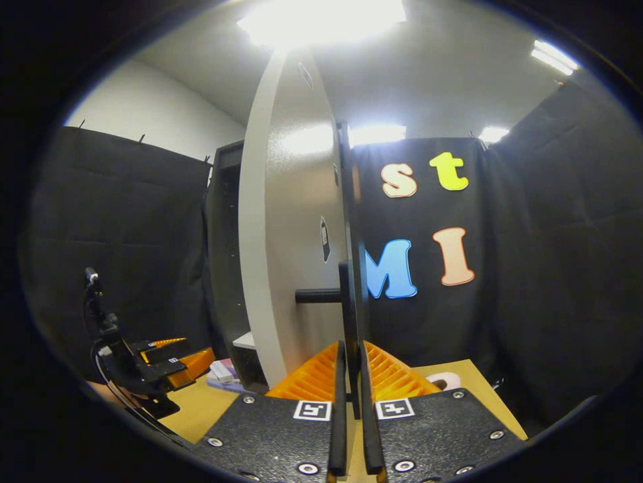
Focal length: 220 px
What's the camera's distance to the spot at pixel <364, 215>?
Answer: 105.3 cm or so.
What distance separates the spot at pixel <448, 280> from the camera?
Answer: Its depth is about 84.9 cm.
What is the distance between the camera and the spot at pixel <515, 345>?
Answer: That's 51.9 cm.
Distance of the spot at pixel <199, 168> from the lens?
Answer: Roughly 134.5 cm.
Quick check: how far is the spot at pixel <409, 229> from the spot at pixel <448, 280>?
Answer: I get 33.6 cm.
